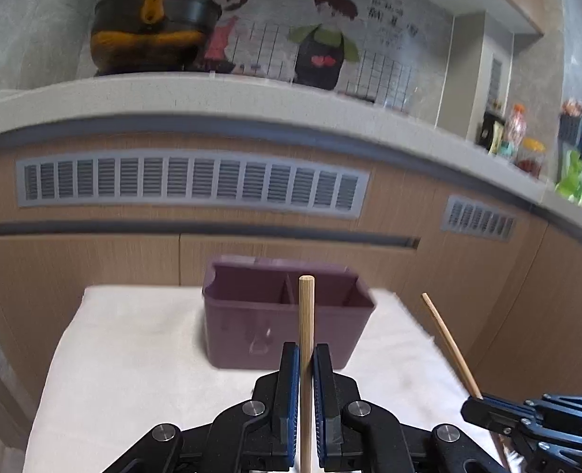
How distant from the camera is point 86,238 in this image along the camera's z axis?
385 mm

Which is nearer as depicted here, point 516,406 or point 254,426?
point 254,426

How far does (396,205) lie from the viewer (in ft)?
1.632

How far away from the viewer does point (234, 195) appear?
42.4cm

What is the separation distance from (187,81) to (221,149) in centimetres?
11.2

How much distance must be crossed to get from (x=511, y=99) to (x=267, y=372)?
1287 millimetres

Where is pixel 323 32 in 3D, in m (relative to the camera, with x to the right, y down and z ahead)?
(0.103, -0.719, 0.829)

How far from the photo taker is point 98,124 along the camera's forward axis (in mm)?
330

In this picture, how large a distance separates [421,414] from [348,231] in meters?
0.320

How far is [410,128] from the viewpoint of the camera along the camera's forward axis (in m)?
0.417

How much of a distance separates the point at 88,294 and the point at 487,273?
2.943 ft

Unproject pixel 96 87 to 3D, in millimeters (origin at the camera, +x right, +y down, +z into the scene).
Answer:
(-259, -208, 287)

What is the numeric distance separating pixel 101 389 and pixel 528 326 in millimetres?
956

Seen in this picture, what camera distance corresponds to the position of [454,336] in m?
0.716

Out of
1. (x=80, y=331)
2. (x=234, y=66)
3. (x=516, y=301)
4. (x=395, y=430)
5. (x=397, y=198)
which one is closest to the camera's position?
(x=395, y=430)

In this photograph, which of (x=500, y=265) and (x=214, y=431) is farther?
(x=500, y=265)

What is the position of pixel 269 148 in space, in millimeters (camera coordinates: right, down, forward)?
(-32, -129, 410)

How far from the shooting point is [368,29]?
2.780 ft

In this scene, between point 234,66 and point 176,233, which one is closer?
point 176,233

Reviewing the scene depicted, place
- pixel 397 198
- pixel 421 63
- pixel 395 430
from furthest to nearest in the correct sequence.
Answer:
pixel 421 63 → pixel 397 198 → pixel 395 430

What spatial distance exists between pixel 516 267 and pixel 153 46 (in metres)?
1.054

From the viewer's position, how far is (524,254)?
63.0 cm

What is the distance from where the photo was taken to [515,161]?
2.545 ft
